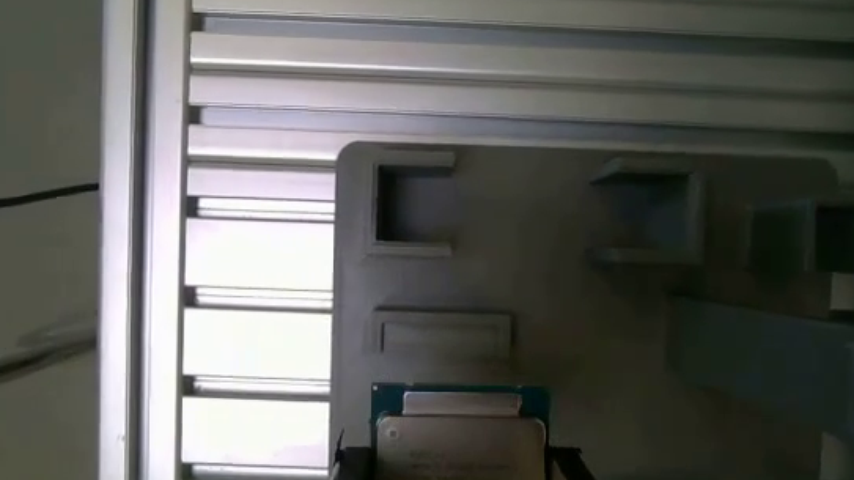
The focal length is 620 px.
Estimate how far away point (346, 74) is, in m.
0.271
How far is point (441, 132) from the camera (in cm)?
27.2
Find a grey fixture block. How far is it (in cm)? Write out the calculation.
Location: (795, 236)
Opposite edges: (808, 199), (808, 271)
Apparent size = 271 - 199 = 72 px
Real size: about 2.7 cm
Distance = focal length * real size / apparent size = 620 * 2.7 / 72 = 23.2 cm
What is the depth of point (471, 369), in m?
0.265
